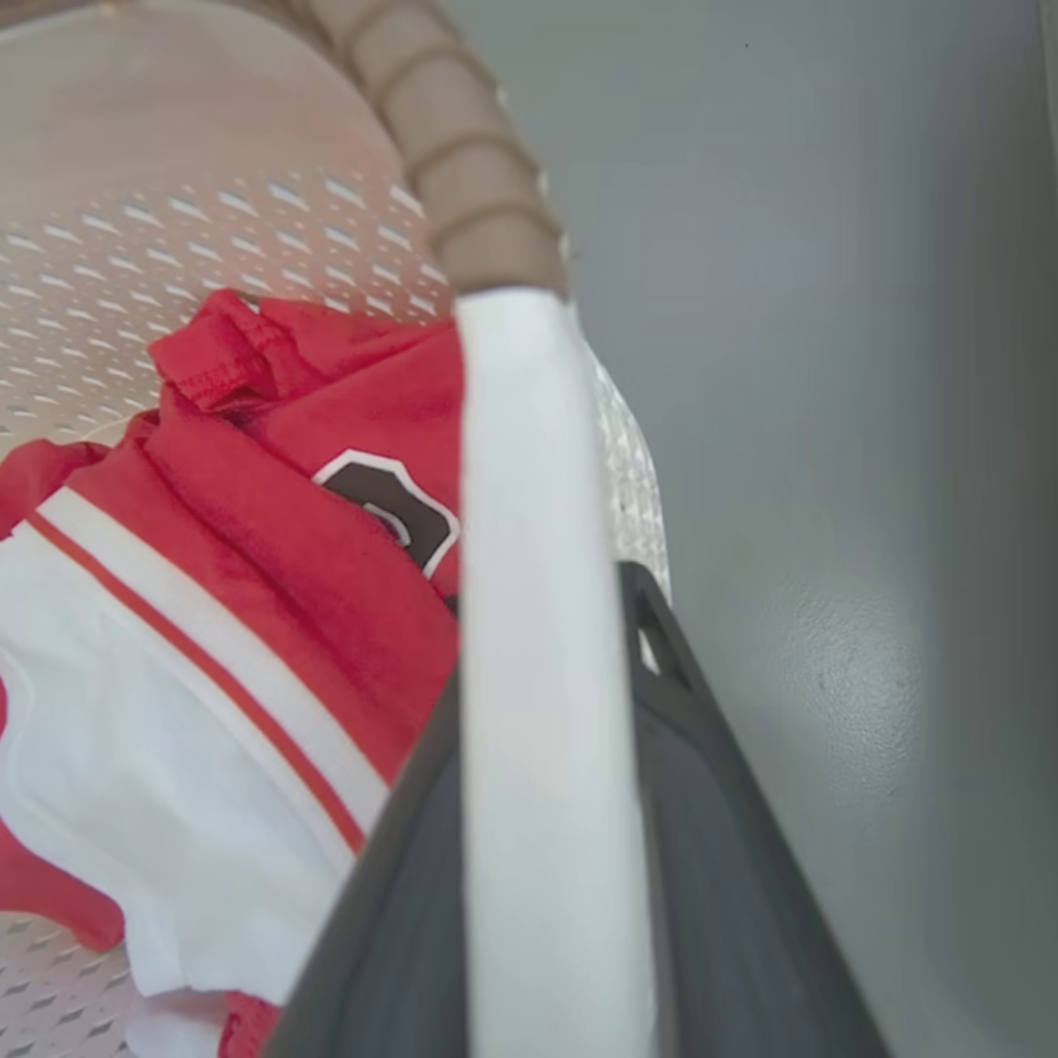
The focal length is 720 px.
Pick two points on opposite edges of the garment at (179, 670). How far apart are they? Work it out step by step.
Real span ≈ 16.2 cm
Opposite edges: (75, 877), (355, 321)
Span in pixels = √((355 − 75)² + (877 − 321)²) = 623 px
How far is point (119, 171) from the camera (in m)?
0.174
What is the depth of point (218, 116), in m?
0.156
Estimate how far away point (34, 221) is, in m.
0.188
